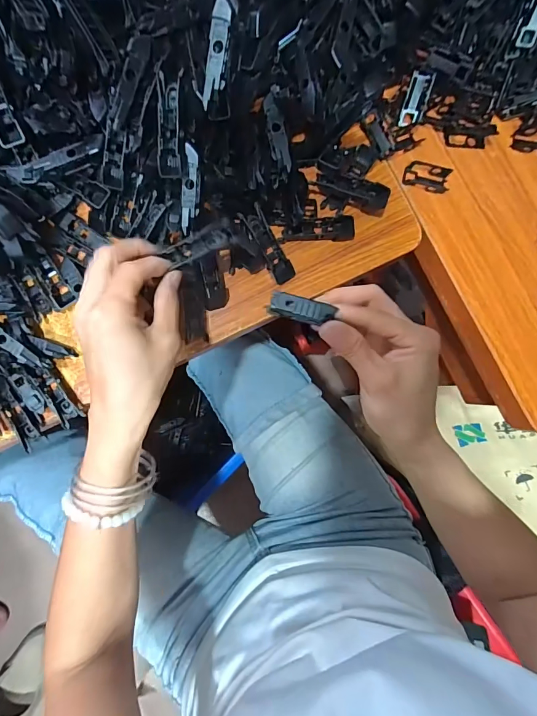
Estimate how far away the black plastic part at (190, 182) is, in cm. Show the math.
Edge pixels: (190, 144), (186, 235)
Actual size ≈ 7.3 cm
Size in pixels = sqrt((190 - 186)^2 + (235 - 144)^2) = 91 px
Focal length ≈ 370 px
Depth = focal length * actual size / size in pixels = 370 * 7.3 / 91 = 29.7 cm
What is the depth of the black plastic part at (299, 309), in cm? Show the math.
Edge pixels: (270, 301), (337, 318)
Actual size ≈ 4.7 cm
Size in pixels = sqrt((337 - 270)^2 + (318 - 301)^2) = 69 px
Depth = focal length * actual size / size in pixels = 370 * 4.7 / 69 = 25.2 cm
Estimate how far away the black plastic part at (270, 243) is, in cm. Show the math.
Edge pixels: (243, 210), (284, 284)
Actual size ≈ 7.4 cm
Size in pixels = sqrt((284 - 243)^2 + (284 - 210)^2) = 85 px
Depth = focal length * actual size / size in pixels = 370 * 7.4 / 85 = 32.2 cm
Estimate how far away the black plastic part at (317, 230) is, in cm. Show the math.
Edge pixels: (282, 229), (355, 229)
Actual size ≈ 6.5 cm
Size in pixels = 355 - 282 = 73 px
Depth = focal length * actual size / size in pixels = 370 * 6.5 / 73 = 32.9 cm
